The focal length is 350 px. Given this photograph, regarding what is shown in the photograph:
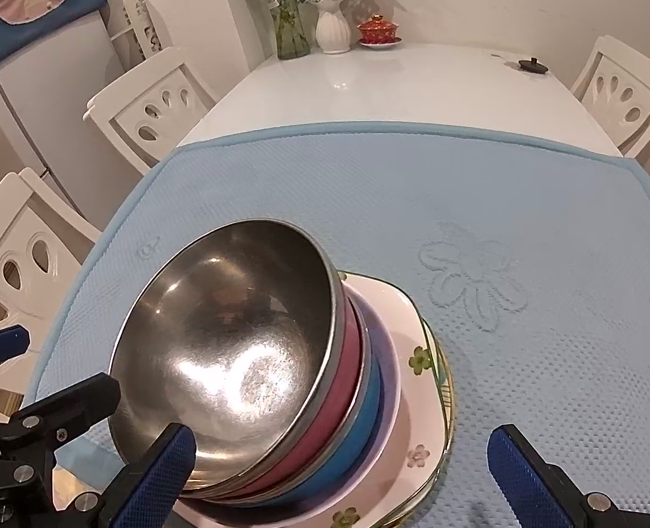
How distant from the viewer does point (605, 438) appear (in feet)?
0.486

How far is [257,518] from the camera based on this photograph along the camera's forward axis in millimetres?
112

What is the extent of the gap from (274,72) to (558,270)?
738 millimetres

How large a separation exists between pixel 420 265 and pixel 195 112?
0.665 meters

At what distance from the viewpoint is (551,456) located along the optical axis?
6.00 inches

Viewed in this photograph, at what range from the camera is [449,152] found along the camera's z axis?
14.42 inches

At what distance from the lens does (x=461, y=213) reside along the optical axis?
29.9 cm

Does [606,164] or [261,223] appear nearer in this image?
[261,223]

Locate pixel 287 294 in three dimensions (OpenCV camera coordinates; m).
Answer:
(-0.017, 0.014, 0.153)

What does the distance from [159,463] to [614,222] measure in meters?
0.411

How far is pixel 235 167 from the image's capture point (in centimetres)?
41.8

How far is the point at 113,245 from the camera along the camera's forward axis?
37.4 centimetres

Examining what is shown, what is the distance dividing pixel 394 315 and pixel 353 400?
0.091 meters

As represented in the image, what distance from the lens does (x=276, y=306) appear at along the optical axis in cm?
15.8

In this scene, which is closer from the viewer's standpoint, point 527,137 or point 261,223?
point 261,223

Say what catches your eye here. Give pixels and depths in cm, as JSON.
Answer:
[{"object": "steel bowl", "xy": [233, 356], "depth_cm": 15.9}, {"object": "red bowl", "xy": [349, 373], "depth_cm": 10.9}, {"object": "blue bowl", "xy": [371, 413], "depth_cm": 12.5}, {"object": "lavender bowl", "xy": [394, 373], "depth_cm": 13.6}, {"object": "red lidded cup", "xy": [378, 32], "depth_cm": 71.3}, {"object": "blue mat", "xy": [560, 244], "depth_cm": 26.0}]

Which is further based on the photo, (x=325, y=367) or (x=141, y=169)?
(x=141, y=169)

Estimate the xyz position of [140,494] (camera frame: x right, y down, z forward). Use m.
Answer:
(-0.046, 0.053, 0.061)
